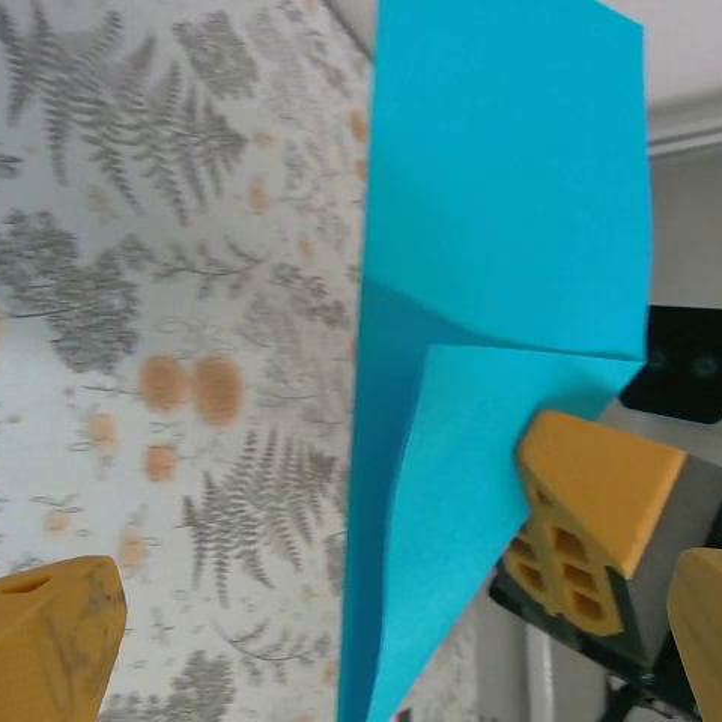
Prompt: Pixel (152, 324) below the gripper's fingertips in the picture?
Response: No.

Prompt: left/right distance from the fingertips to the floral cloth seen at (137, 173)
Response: Left 127 millimetres.

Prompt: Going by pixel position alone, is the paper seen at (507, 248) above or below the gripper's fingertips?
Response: Above.

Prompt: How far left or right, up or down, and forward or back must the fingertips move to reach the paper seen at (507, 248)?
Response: Right 27 millimetres, up 36 millimetres, forward 69 millimetres.

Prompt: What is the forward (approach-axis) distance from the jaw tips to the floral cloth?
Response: 233 millimetres.

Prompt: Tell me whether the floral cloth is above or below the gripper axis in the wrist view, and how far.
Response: Up 31 millimetres.

